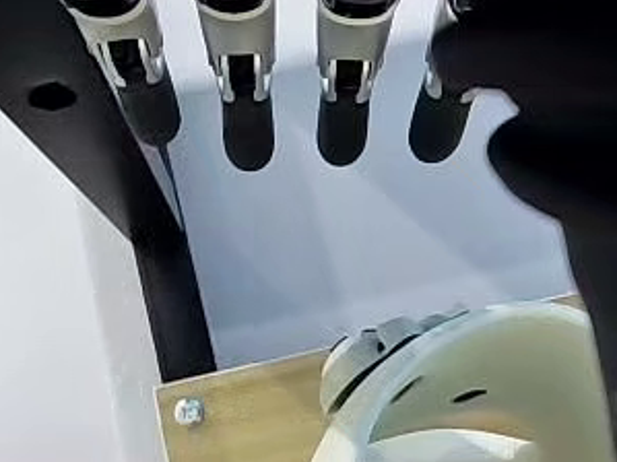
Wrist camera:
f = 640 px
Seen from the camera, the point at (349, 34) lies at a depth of 0.158 m.
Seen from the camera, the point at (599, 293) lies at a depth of 0.066 m.
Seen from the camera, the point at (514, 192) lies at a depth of 0.071 m.
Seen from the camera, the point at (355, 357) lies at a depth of 0.177 m.
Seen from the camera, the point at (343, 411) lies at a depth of 0.144 m.
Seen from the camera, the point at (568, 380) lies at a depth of 0.171 m.
